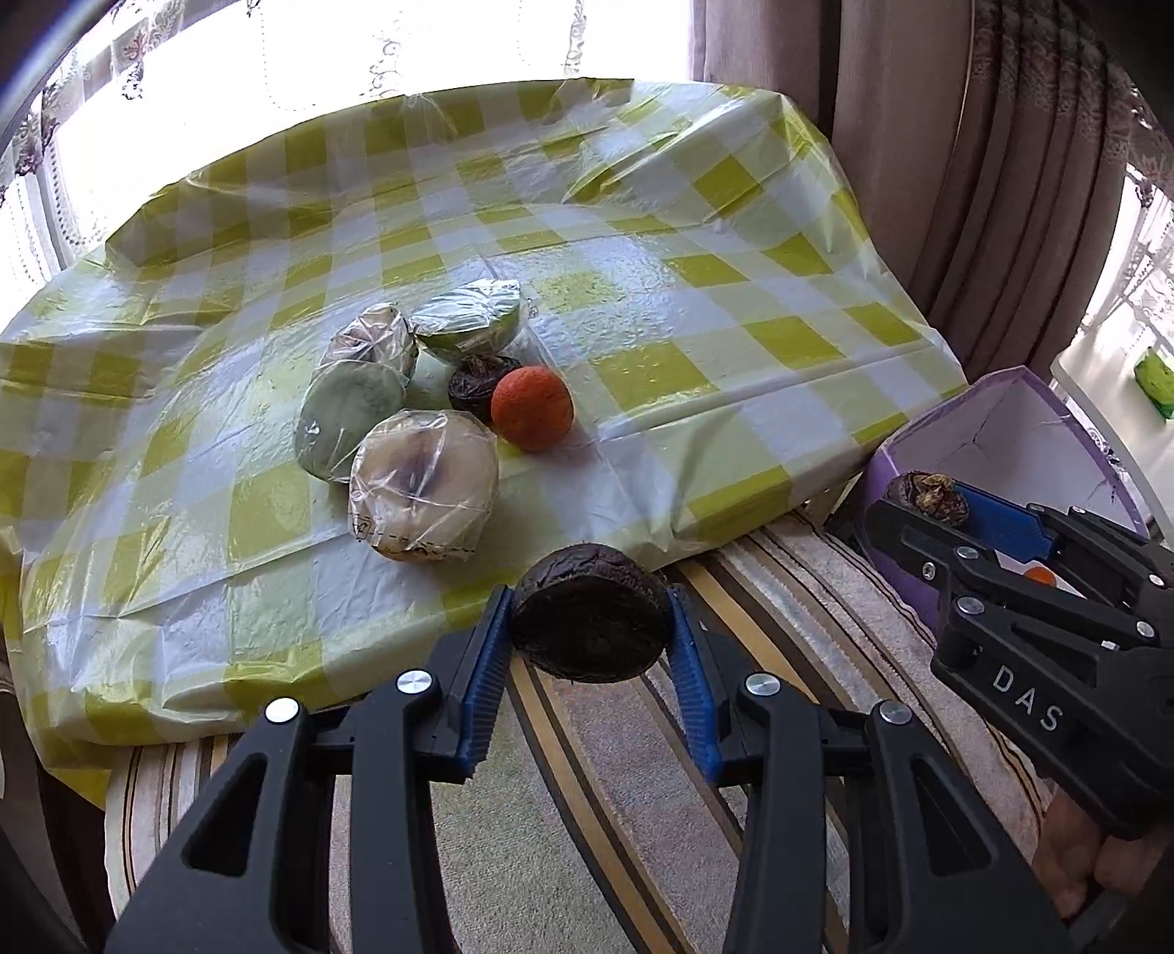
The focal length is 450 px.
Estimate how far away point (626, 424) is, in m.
0.224
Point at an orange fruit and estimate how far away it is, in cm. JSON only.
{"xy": [531, 408], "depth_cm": 19.1}
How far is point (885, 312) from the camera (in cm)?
31.6
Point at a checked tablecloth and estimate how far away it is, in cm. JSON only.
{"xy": [698, 330], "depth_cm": 27.9}
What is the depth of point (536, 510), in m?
0.194
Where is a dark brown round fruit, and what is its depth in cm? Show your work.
Location: (587, 630)
Opposite edges: (513, 608), (672, 619)
Span in the image = sqrt((672 - 513)^2 + (619 - 608)^2) = 159 px
Physical span: about 3.8 cm
Depth = focal length * physical span / span in the image = 450 * 3.8 / 159 = 10.8 cm
